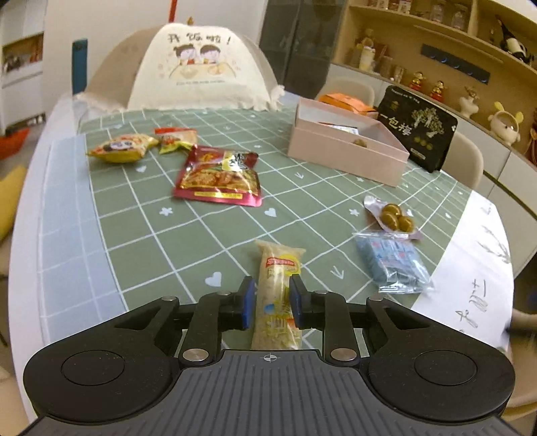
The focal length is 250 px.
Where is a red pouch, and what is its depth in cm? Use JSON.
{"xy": [218, 178], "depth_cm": 28.6}
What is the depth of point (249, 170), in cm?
31.2
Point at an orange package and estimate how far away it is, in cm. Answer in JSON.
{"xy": [346, 101], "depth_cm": 59.4}
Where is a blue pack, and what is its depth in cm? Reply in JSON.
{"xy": [391, 265], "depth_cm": 21.8}
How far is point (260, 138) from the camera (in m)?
0.440
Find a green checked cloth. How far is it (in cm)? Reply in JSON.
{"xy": [161, 241], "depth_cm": 20.8}
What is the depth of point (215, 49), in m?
0.535
